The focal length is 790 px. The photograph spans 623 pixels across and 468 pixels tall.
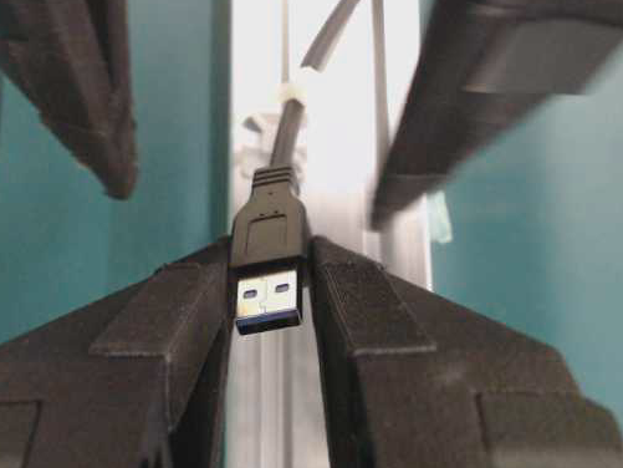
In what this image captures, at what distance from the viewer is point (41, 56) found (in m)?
0.109

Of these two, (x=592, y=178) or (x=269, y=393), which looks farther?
(x=592, y=178)

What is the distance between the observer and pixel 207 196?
0.859 feet

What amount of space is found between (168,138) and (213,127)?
0.051 ft

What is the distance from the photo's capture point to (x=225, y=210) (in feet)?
0.853

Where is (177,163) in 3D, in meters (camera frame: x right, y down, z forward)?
(-0.045, -0.024, 0.265)

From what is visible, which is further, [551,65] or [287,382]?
[287,382]

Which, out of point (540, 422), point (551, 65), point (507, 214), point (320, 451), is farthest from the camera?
point (507, 214)

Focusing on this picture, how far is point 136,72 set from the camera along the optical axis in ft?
0.894

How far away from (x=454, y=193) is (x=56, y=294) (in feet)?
0.439

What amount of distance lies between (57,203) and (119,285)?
0.036m

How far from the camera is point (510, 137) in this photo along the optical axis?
0.865ft

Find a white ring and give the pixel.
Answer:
(289, 92)

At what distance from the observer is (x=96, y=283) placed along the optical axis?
257 mm

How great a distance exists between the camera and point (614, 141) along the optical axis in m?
0.262

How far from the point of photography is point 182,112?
0.269m

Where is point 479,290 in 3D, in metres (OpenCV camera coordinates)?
(0.053, 0.018, 0.252)

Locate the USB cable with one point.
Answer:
(271, 249)

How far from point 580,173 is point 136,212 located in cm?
14.6
